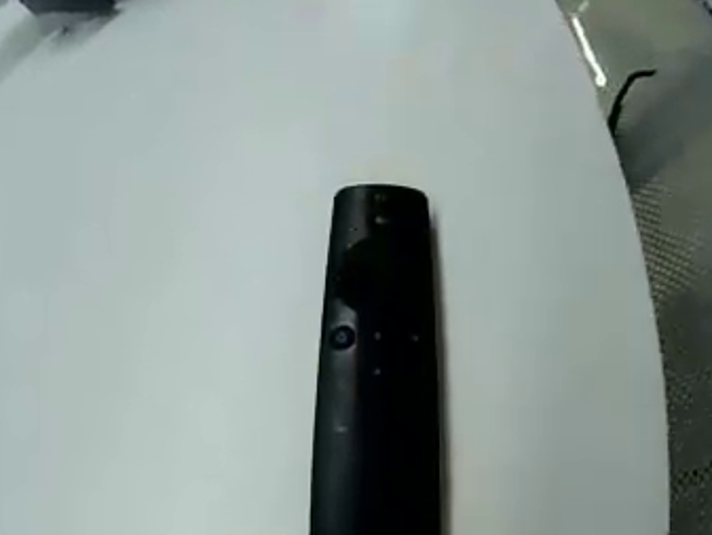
What's the depth to the spot at (294, 149)?
8.4 inches
Tell me how far it is between the spot at (601, 244) and the spot at (294, 149).
5.9 inches
Tell which is farther away: the spot at (13, 407) or the spot at (336, 423).
the spot at (13, 407)
Let me know the depth of the spot at (499, 514).
4.8 inches
camera to the spot at (560, 328) distance pls
6.1 inches
Looking from the camera, how much further away is the spot at (601, 244) than the spot at (495, 527)?
2.2 inches
